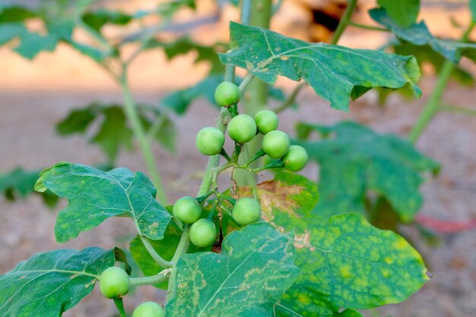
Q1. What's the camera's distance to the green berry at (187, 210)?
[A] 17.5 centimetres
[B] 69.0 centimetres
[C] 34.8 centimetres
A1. C

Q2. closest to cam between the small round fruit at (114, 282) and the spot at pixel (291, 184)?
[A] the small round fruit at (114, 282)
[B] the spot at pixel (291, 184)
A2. A

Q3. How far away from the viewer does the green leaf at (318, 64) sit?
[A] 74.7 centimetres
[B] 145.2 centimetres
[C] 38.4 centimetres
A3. C

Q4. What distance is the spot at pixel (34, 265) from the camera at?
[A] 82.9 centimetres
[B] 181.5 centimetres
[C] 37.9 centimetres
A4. C

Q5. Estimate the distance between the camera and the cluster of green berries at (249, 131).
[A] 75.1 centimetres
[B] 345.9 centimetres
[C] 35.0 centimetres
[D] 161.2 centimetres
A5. C

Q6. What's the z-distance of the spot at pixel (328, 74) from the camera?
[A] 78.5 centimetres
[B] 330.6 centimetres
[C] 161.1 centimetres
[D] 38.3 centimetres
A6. D

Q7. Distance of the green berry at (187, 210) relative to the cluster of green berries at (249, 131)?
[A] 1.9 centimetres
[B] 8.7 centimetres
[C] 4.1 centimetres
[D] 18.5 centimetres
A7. C

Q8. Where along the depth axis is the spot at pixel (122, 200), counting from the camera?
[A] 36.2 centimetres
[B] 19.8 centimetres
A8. A

